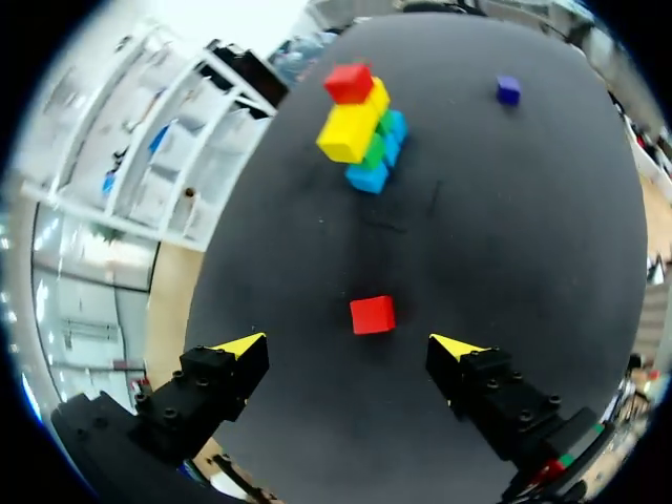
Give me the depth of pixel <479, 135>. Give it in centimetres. About 19.7cm.
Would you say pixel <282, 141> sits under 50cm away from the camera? yep
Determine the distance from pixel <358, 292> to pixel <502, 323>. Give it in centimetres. My estimate is 14.6cm.
